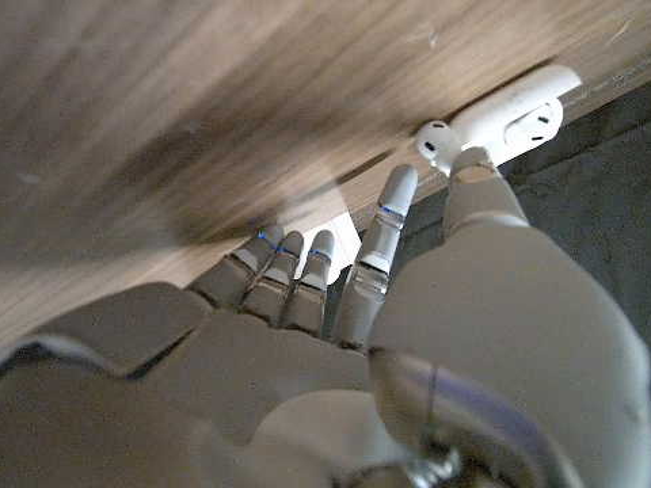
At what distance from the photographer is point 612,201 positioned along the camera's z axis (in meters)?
0.536

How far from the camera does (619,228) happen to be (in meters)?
0.533

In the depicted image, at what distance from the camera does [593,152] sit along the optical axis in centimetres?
54.5

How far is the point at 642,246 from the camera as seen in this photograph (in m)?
0.524

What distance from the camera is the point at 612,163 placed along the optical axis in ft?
1.754
